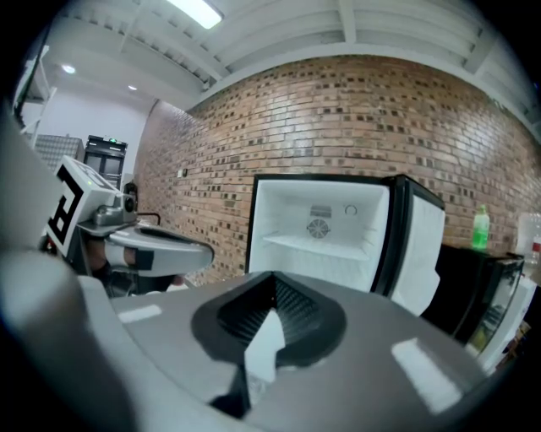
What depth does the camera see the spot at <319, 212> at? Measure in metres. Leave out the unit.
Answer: 0.523
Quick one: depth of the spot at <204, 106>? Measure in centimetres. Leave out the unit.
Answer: 127.4
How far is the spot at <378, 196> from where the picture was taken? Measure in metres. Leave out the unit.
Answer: 0.277
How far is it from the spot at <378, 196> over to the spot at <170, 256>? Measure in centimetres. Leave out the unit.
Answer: 41.6
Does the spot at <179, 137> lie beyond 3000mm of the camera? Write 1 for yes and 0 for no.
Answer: 0
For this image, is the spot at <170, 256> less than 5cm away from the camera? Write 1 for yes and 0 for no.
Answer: 0
